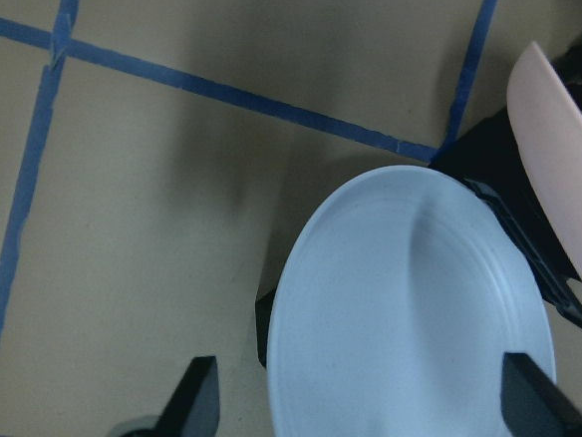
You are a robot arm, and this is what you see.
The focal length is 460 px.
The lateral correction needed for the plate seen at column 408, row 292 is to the right.
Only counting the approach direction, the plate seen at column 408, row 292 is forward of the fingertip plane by 108 mm.
